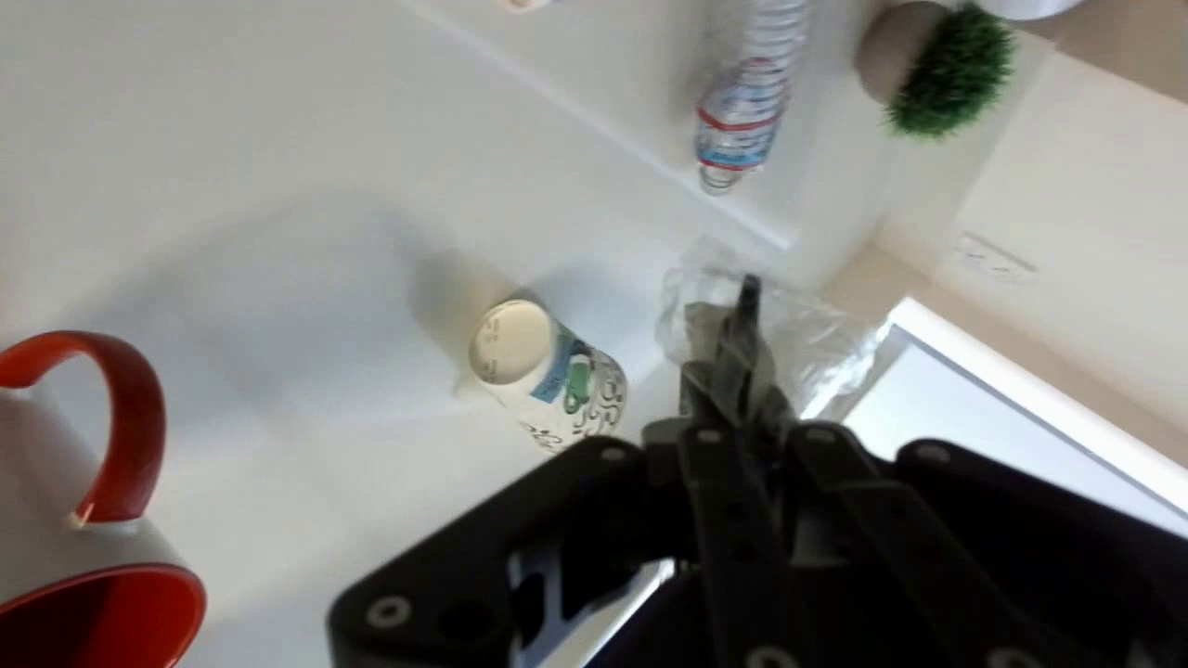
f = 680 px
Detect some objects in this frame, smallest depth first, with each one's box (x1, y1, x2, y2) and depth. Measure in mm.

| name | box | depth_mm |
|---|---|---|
| white and red mug | [0, 331, 206, 668] | 180 |
| white paper cup | [469, 300, 627, 453] | 381 |
| clear plastic water bottle | [696, 0, 816, 195] | 395 |

